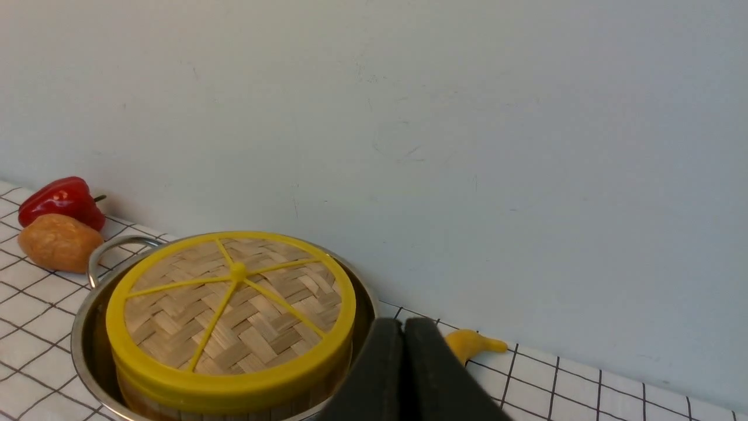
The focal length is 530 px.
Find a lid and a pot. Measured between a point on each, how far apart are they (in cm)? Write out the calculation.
Lid: pixel (232, 307), depth ≈ 47.1 cm
Pot: pixel (89, 340), depth ≈ 46.6 cm
Difference across the image ≈ 12.6 cm
Depth difference = 47.1 - 46.6 = 0.5 cm
Total distance = √(difference across the image² + depth difference²) = √(12.6² + 0.5²) = 12.6 cm
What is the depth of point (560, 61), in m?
0.488
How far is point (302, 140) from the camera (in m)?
0.610
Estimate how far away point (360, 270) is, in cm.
66.7
